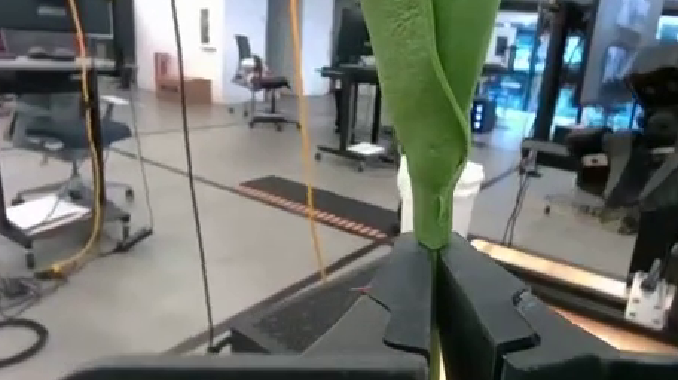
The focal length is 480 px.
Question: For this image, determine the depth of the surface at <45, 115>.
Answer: ~3126 mm.

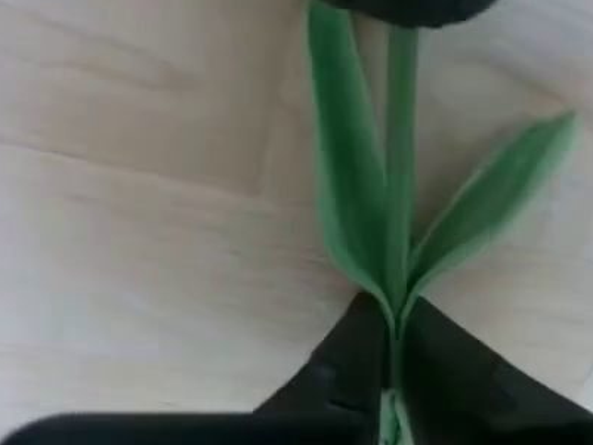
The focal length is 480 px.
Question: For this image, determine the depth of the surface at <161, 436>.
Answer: ~35 mm.

